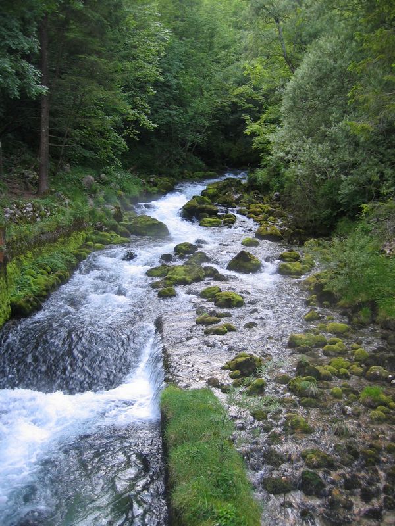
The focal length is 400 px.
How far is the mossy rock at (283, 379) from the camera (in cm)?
759.0
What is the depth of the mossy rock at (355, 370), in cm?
781.6
